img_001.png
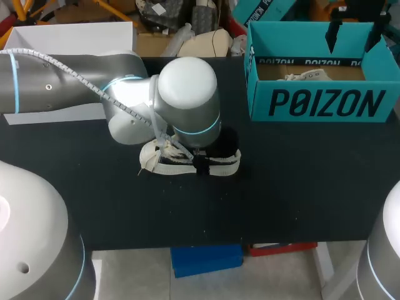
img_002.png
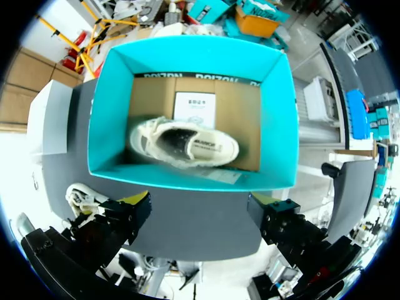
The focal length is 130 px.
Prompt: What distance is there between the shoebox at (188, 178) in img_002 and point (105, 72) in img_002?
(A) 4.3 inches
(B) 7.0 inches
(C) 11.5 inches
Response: (C)

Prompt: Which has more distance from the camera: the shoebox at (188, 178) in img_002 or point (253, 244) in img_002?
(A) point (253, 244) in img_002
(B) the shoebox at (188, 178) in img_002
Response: (A)

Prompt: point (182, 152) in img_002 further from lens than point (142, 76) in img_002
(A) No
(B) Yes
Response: (A)

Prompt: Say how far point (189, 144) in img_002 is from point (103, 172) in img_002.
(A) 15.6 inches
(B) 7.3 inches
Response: (B)

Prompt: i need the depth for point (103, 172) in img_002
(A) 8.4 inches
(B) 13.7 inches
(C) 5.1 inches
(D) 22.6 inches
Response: (A)

